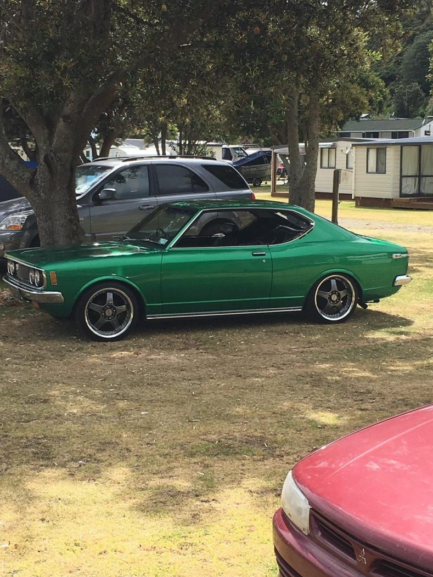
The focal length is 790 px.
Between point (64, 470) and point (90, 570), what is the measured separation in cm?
129

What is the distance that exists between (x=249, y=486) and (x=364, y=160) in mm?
30850

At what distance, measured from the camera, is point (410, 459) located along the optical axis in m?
2.96

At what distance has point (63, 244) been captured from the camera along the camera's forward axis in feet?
34.0

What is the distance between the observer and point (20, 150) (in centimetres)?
3971

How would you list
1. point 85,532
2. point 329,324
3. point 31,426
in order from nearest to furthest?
point 85,532 → point 31,426 → point 329,324

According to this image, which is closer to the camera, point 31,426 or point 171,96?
point 31,426

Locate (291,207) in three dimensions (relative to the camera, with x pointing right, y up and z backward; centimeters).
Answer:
(89, 96, -938)

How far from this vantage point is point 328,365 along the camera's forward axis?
7556 millimetres

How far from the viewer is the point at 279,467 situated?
4.96m

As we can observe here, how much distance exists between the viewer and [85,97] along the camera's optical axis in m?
9.91

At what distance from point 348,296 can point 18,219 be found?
5450 mm

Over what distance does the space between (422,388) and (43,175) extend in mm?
6105

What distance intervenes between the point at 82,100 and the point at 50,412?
16.8 ft

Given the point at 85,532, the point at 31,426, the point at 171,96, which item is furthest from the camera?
the point at 171,96

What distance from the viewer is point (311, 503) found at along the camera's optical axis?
2.93 meters

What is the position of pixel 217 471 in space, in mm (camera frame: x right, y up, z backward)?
(7, -1136, -4896)

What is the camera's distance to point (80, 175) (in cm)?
1290

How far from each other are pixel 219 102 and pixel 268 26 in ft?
11.8

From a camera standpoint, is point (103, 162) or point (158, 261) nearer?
point (158, 261)

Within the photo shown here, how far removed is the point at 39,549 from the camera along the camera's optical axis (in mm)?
3889

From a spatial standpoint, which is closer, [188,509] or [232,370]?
[188,509]

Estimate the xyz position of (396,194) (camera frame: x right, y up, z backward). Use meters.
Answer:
(7.44, 3.89, -32.87)
